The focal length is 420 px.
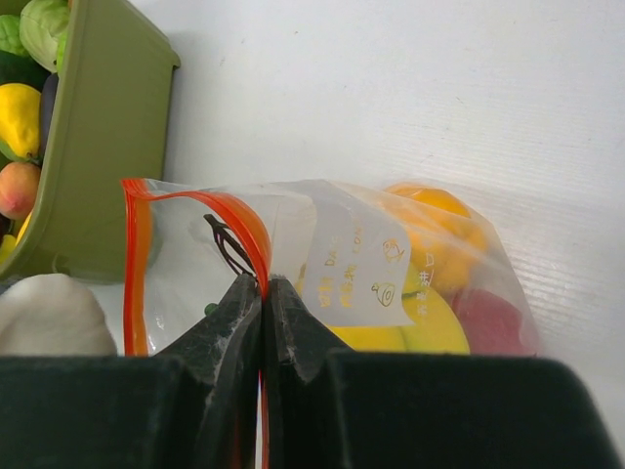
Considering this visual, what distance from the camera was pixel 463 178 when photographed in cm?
35.3

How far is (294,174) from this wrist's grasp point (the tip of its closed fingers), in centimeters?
29.0

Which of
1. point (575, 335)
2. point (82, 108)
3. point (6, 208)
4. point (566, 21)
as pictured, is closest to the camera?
point (575, 335)

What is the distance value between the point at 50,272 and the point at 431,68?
404mm

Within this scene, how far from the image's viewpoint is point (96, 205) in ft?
1.308

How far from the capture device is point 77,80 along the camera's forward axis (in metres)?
0.377

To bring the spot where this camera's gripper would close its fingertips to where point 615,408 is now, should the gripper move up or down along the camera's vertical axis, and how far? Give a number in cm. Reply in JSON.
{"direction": "down", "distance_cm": 9.1}

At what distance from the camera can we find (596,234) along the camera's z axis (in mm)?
306

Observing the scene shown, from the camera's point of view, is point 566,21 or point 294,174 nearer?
point 566,21

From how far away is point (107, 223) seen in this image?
41.4 centimetres

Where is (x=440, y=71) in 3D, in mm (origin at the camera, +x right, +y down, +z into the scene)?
(112, -144, 383)

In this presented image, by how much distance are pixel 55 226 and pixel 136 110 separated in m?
0.169

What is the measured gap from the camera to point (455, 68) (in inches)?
14.84

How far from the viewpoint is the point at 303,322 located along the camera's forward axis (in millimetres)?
100

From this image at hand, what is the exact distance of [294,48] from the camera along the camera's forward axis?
0.465 meters

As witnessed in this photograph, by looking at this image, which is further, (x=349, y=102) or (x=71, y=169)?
(x=349, y=102)

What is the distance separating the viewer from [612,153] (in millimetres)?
312

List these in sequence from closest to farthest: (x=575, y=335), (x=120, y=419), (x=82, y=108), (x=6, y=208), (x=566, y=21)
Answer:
(x=120, y=419) → (x=575, y=335) → (x=566, y=21) → (x=82, y=108) → (x=6, y=208)

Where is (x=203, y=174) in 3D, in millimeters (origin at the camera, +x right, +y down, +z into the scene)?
(-128, -71, 486)

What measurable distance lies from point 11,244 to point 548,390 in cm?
56.4

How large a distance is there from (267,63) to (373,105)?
0.151m

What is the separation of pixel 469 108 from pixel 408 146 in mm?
56

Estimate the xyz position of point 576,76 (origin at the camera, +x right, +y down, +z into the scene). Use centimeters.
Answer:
(19.7, -11.8, 33.3)

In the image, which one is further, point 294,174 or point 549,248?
point 294,174

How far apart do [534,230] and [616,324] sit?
0.254 ft

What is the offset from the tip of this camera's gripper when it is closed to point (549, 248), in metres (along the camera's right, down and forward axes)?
(0.185, -0.008, 0.168)

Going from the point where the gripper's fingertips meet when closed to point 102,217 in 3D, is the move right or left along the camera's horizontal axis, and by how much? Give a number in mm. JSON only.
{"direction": "left", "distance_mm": 196}
